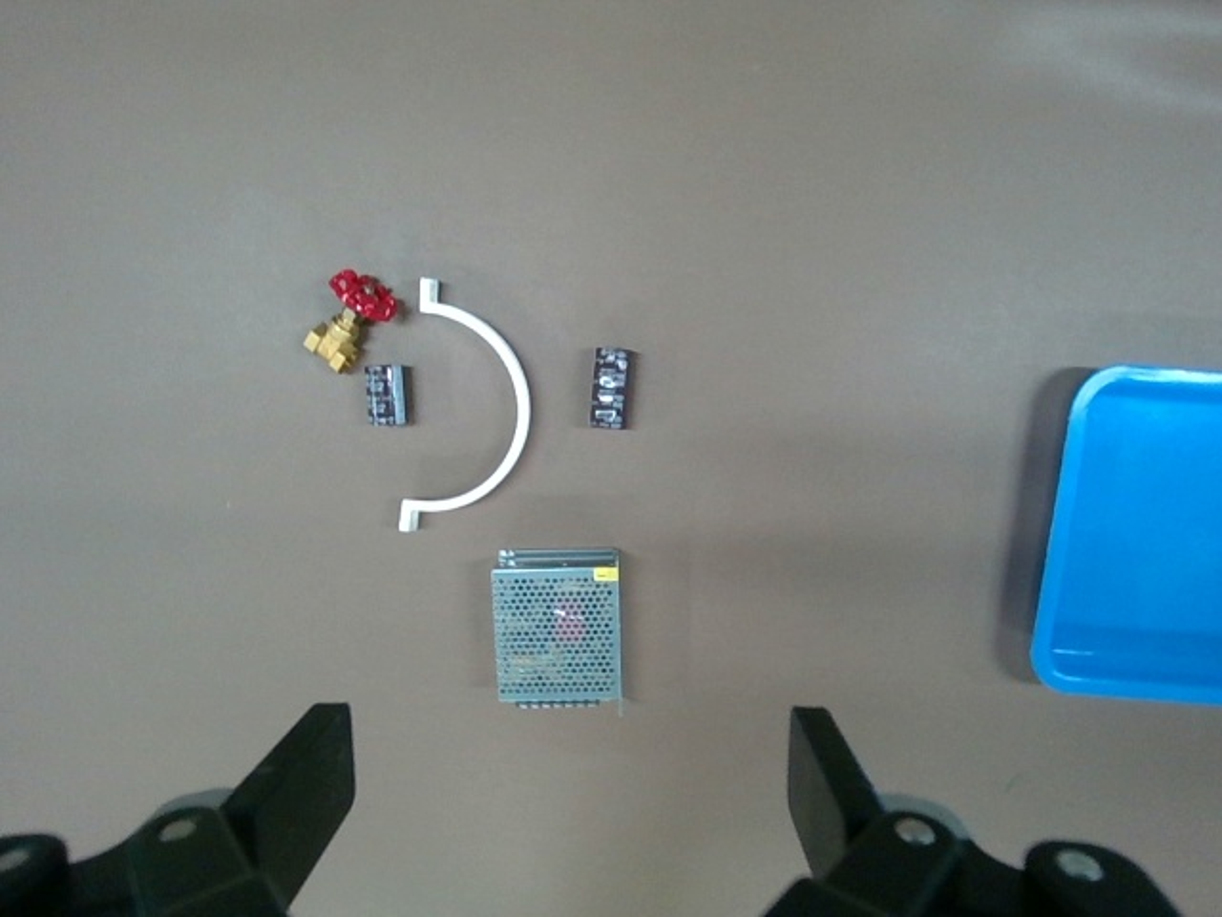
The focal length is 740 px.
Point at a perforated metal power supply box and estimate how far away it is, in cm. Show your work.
Position in the image: (554, 593)
Opposite edges: (555, 548), (558, 705)
Apparent size = √((558 − 555)² + (705 − 548)²) = 157 px
True size ≈ 12.5 cm
Distance from the camera = focal length × true size ÷ apparent size = 740 × 12.5 ÷ 157 = 58.9 cm
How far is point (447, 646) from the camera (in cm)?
62.4
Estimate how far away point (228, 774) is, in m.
0.643
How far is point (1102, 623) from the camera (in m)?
0.613
